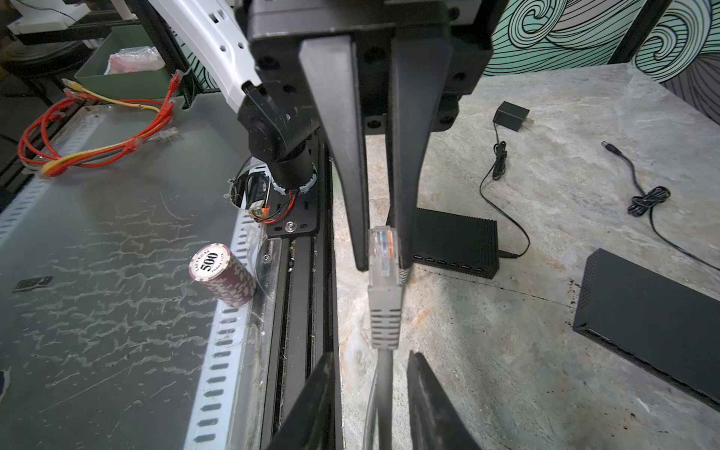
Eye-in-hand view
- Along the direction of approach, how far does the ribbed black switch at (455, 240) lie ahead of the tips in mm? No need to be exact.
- 207 mm
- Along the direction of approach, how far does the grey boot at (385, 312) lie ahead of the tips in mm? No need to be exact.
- 9 mm
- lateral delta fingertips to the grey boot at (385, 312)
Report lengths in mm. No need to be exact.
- right by 7 mm
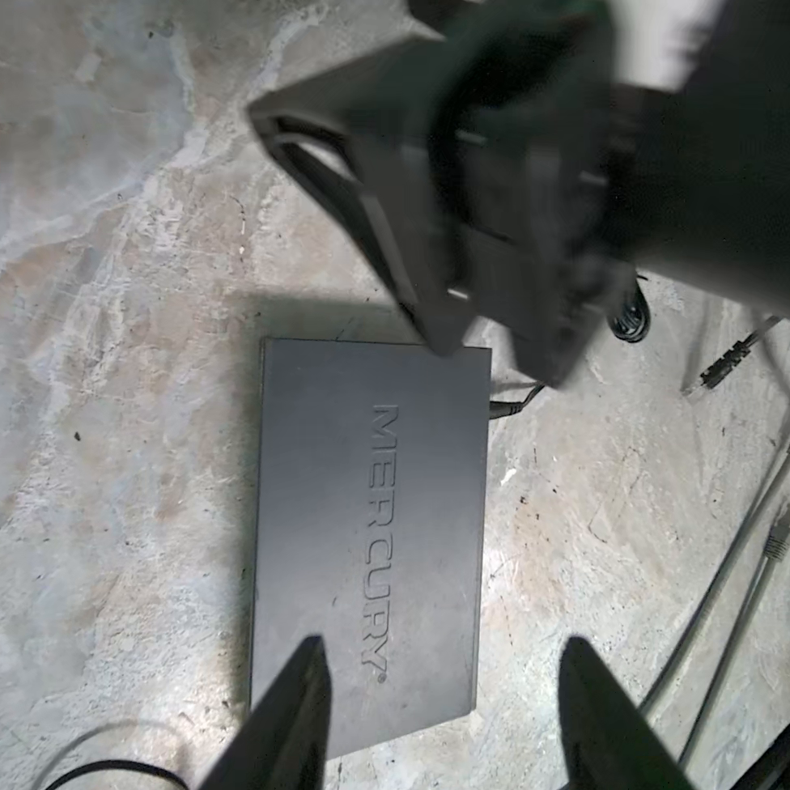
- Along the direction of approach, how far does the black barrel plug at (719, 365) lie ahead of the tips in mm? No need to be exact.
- 234 mm
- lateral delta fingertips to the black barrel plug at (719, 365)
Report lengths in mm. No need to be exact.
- right by 175 mm
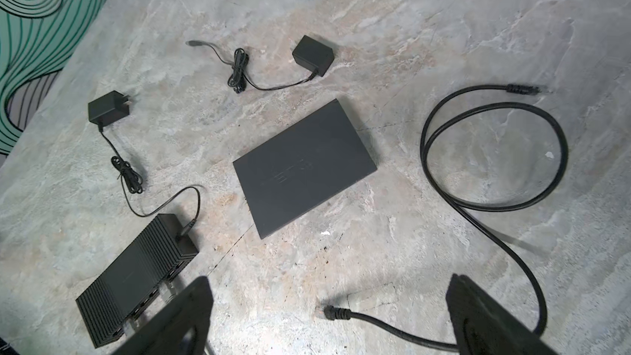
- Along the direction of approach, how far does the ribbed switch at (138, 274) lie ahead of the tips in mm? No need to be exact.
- 152 mm
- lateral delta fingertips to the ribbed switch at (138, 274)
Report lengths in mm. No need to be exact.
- left by 233 mm
